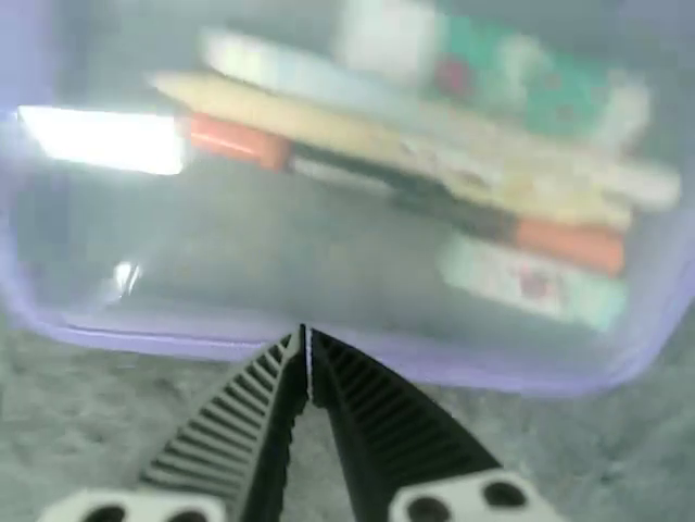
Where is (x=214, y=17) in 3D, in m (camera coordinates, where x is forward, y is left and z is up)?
(0.139, 0.037, 0.069)

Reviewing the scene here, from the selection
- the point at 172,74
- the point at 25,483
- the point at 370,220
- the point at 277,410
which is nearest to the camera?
the point at 277,410

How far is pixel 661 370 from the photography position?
0.195 m

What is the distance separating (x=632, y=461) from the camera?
0.214 meters

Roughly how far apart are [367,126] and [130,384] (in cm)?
13.0

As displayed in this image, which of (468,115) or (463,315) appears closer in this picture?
(468,115)

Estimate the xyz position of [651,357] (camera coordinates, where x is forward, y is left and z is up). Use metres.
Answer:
(0.193, -0.120, -0.037)

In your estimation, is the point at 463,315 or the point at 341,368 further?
the point at 463,315

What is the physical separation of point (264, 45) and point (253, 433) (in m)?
0.108

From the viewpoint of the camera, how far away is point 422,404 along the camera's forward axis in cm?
9.7

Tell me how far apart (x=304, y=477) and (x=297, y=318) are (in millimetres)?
78

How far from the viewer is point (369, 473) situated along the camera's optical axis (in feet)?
0.269

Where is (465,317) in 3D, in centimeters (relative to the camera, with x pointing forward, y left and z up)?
(17.6, -4.3, -2.0)

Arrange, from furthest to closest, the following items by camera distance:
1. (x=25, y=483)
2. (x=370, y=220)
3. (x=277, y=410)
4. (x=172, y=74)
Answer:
(x=25, y=483), (x=370, y=220), (x=172, y=74), (x=277, y=410)

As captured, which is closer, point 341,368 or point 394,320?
point 341,368

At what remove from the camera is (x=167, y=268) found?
0.169m

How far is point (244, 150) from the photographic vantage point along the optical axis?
0.154 m

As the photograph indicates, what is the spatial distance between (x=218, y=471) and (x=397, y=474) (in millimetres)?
29

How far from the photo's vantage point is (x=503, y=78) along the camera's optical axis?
0.150m

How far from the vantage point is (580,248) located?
0.168 metres

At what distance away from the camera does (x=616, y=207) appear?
6.42 inches

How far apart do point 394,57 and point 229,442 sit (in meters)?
0.115

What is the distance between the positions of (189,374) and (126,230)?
60 mm
